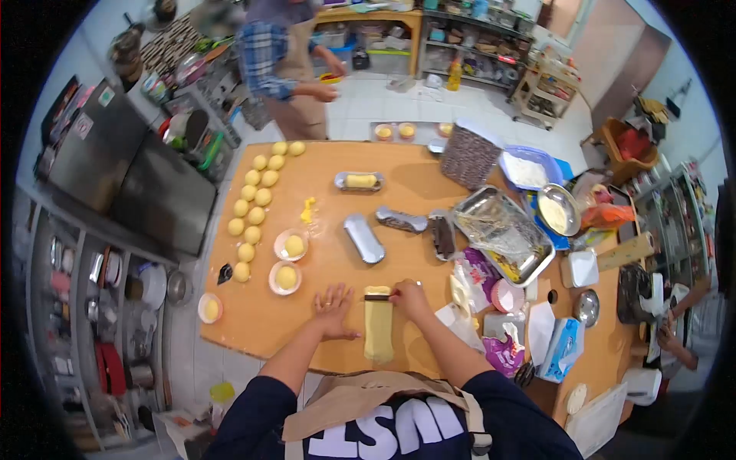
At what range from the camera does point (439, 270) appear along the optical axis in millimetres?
612

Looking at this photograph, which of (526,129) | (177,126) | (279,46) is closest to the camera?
(279,46)

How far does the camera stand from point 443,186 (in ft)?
2.24

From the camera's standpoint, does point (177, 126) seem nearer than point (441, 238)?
No

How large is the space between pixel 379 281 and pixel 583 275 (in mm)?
659

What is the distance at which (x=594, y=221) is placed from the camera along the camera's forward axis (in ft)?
1.63

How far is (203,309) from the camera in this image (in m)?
0.56

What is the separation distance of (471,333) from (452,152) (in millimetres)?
489

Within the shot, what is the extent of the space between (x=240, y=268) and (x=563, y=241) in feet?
3.21

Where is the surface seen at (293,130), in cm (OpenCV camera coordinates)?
(-35.4, -47.8, 92.0)

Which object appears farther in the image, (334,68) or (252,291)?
(334,68)

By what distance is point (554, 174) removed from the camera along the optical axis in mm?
642

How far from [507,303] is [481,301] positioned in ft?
0.24

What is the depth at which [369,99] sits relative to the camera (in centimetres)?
177.3

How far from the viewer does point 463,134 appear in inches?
21.07

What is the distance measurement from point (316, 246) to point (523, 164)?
0.76 meters

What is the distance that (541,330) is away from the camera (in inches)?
20.42

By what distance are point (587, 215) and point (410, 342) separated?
2.268 ft

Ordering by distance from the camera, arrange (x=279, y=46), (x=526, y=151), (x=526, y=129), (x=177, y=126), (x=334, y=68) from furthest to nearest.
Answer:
1. (x=526, y=129)
2. (x=177, y=126)
3. (x=334, y=68)
4. (x=526, y=151)
5. (x=279, y=46)

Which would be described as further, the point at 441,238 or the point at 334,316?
the point at 441,238

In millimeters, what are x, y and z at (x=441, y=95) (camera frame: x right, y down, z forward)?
(608, -1283, 1778)

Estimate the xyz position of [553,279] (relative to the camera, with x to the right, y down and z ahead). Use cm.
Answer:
(55.2, 12.5, 56.2)

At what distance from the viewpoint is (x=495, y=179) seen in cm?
64.5
